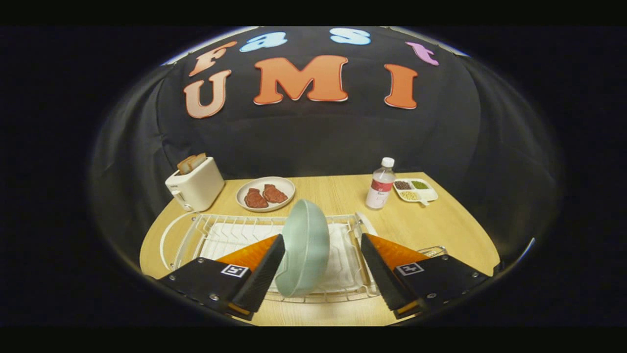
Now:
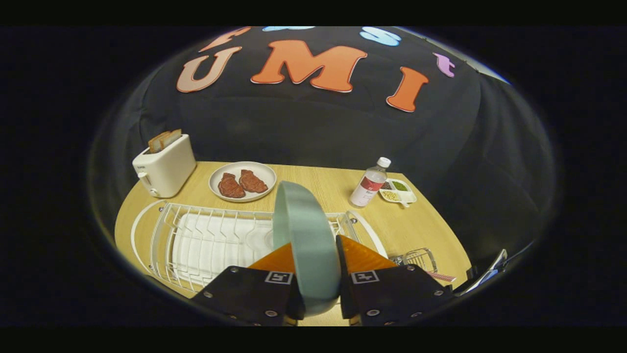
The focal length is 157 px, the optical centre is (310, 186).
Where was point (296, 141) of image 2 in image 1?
[311, 154]
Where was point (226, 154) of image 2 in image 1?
[248, 171]
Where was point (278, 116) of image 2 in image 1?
[290, 133]
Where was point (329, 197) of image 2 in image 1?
[345, 202]
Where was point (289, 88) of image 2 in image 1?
[291, 104]
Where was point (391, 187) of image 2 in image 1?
[410, 187]
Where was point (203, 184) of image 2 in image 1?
[231, 198]
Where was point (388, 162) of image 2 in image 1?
[391, 161]
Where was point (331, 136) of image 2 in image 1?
[342, 144]
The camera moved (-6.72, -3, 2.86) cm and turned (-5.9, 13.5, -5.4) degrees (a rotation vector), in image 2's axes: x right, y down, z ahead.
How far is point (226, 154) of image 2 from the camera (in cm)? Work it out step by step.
In image 1: (248, 171)
Lens distortion: too large to triangulate
Depth ≈ 50.1 cm
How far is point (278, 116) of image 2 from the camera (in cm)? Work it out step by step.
In image 1: (290, 133)
Lens distortion: too large to triangulate
Depth ≈ 45.1 cm
